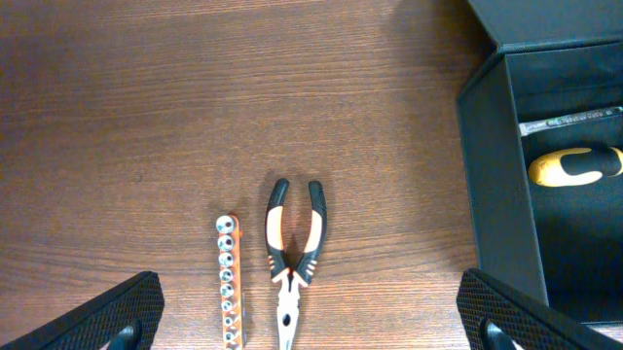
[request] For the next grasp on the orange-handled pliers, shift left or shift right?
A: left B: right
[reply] A
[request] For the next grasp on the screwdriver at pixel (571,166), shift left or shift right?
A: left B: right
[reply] B
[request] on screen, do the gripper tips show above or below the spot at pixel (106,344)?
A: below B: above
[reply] B
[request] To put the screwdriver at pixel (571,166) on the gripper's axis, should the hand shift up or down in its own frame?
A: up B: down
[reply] B
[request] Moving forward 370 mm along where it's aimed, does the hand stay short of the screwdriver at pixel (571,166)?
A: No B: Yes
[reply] A
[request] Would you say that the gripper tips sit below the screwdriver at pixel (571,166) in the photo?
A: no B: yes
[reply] B
